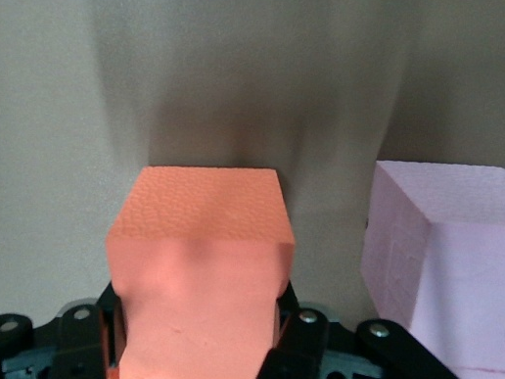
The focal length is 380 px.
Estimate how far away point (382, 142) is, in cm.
17.6
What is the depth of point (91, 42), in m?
0.159
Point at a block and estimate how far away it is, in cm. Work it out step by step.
Pixel: (201, 238)
Endpoints: (111, 273), (289, 273)
Size in pixels = 289 - 111 = 178 px
Actual size: about 5.7 cm
Depth = focal length * actual size / size in pixels = 380 * 5.7 / 178 = 12.2 cm
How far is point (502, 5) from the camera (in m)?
0.158
